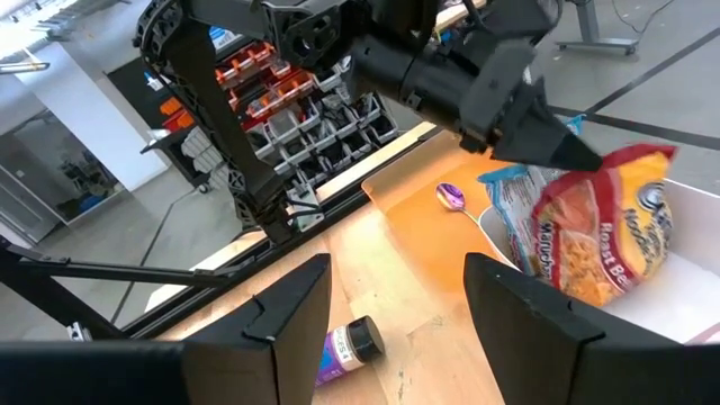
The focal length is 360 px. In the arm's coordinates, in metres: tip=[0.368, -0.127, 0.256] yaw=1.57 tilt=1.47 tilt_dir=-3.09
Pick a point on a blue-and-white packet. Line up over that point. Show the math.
Blue-and-white packet: pixel (520, 219)
Spot straight below the gripper: below the picture
Gap right in the picture: about 0.075 m
Gap up in the picture: about 0.202 m
Picture right, in the arm's axes = (cos(yaw), sin(yaw)) = (cos(1.57), sin(1.57)) = (0.001, 1.000)
Picture up, in the arm's axes = (-sin(yaw), cos(yaw)) = (-1.000, 0.001)
Move = gap right * picture right + gap up * picture up = 0.075 * (0.001, 1.000) + 0.202 * (-1.000, 0.001) = (-0.202, 0.075) m
Goal = tip + move = (0.368, -0.127) + (-0.202, 0.075) = (0.166, -0.052) m
Distance to move = sqrt((-0.202)^2 + 0.075^2) = 0.215 m
Lined up before moving (within 0.02 m)? 0.215 >= 0.02, so no
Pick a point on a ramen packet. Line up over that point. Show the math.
Ramen packet: pixel (595, 230)
Spot straight below the gripper: below the picture
Gap right in the picture: about 0.116 m
Gap up in the picture: about 0.152 m
Picture right, in the arm's axes = (cos(yaw), sin(yaw)) = (cos(1.57), sin(1.57)) = (0.001, 1.000)
Picture up, in the arm's axes = (-sin(yaw), cos(yaw)) = (-1.000, 0.001)
Move = gap right * picture right + gap up * picture up = 0.116 * (0.001, 1.000) + 0.152 * (-1.000, 0.001) = (-0.152, 0.116) m
Goal = tip + move = (0.368, -0.127) + (-0.152, 0.116) = (0.216, -0.011) m
Distance to move = sqrt((-0.152)^2 + 0.116^2) = 0.191 m
Lined up before moving (within 0.02 m)? 0.191 >= 0.02, so no
